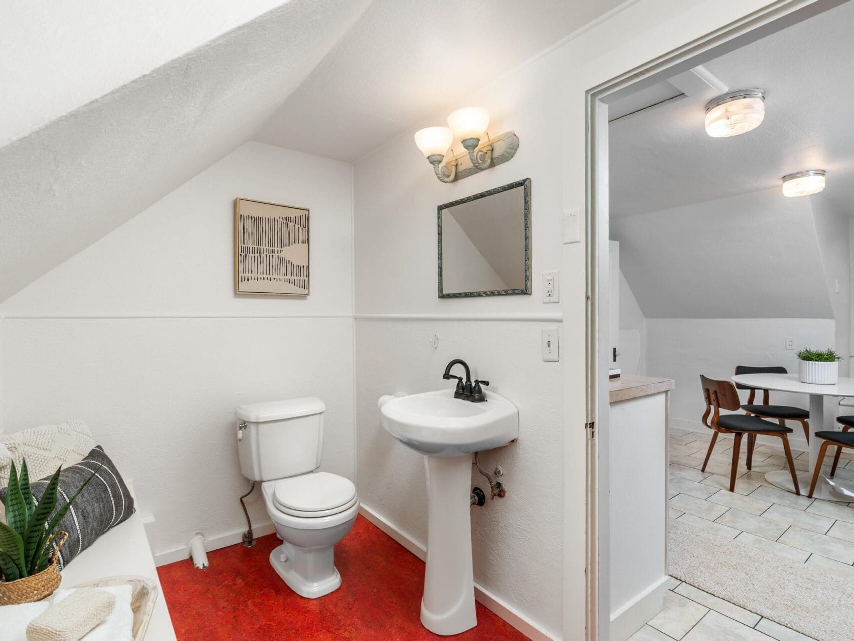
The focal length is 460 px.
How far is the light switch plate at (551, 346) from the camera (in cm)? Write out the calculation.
Opposite edges: (550, 327), (550, 362)
Actual size ≈ 12.5 cm
Size in the image = 362 - 327 = 35 px
Distance from the camera = focal length × actual size / size in the image = 460 × 12.5 / 35 = 164.3 cm
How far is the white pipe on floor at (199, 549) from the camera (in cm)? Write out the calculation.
Opposite edges: (195, 533), (202, 569)
Actual size ≈ 17.8 cm
Size in the image = √((202 - 195)² + (569 - 533)²) = 37 px
Distance from the camera = focal length × actual size / size in the image = 460 × 17.8 / 37 = 221.3 cm
